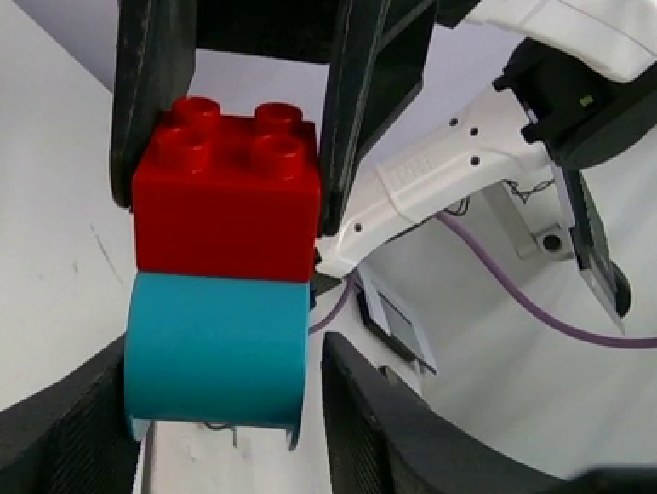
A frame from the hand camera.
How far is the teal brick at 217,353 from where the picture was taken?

4.5 in

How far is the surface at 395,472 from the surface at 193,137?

2.7 in

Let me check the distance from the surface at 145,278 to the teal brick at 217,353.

0.8 in

